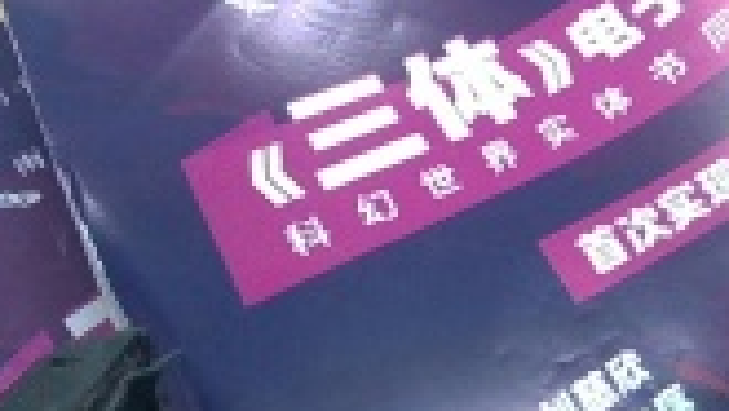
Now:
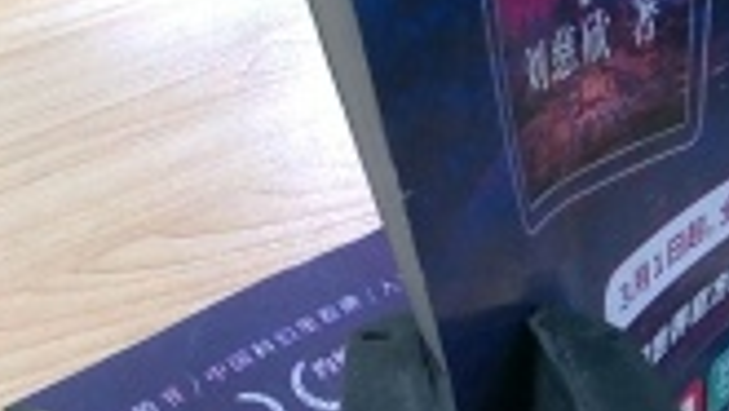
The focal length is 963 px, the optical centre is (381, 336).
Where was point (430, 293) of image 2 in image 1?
moved
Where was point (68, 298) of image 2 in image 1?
out of view
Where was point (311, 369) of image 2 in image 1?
hidden
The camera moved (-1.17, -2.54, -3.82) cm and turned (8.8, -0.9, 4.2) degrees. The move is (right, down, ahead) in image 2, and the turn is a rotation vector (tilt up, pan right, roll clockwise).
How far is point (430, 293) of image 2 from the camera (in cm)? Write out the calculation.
In image 1: it moved, so can't triangulate
Depth by eye ≈ 8.9 cm
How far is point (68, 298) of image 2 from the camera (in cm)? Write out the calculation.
In image 1: out of view, so can't triangulate
Depth by eye ≈ 23.2 cm
